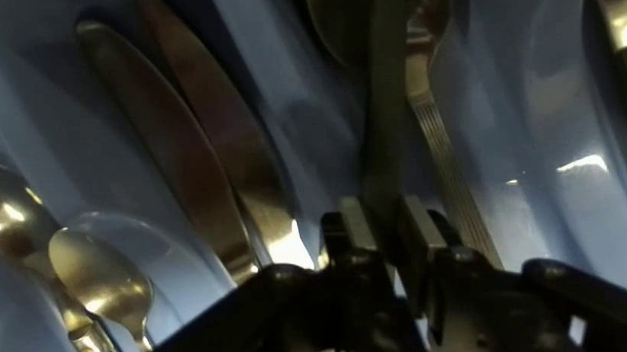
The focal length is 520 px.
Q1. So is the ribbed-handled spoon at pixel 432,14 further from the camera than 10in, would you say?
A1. No.

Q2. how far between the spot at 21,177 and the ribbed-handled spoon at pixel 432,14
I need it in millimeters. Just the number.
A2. 144

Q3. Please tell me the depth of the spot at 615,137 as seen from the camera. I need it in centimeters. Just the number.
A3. 16.6

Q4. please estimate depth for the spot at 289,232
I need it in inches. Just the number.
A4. 6.9

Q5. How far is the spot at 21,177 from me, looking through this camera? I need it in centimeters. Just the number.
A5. 17.4

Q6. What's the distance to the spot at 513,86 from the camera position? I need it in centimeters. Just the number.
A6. 16.1

